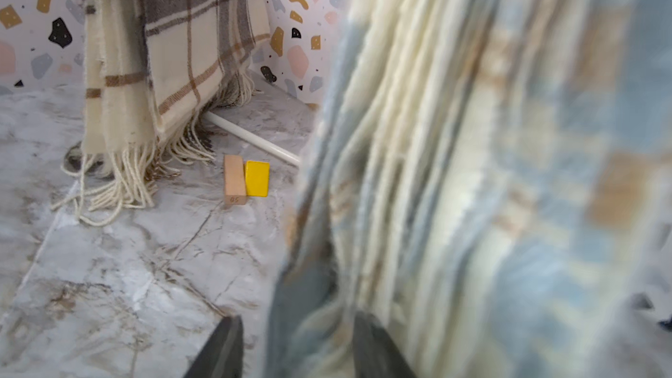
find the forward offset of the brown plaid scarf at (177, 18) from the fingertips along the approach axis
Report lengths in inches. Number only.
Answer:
10.6
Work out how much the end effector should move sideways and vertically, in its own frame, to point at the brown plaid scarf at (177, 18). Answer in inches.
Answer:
left 4.8, then up 2.1
